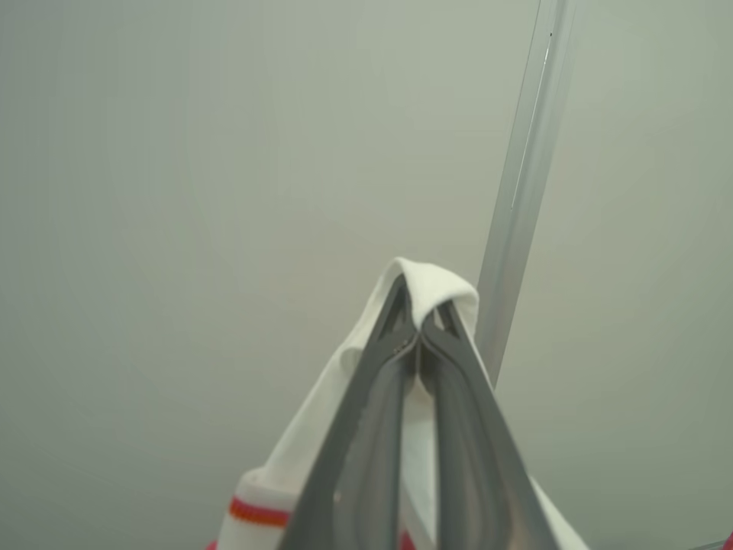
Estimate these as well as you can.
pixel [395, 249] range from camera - 482 millimeters
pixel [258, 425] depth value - 481 millimeters
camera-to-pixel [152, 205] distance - 404 millimeters
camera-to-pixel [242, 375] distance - 463 millimeters
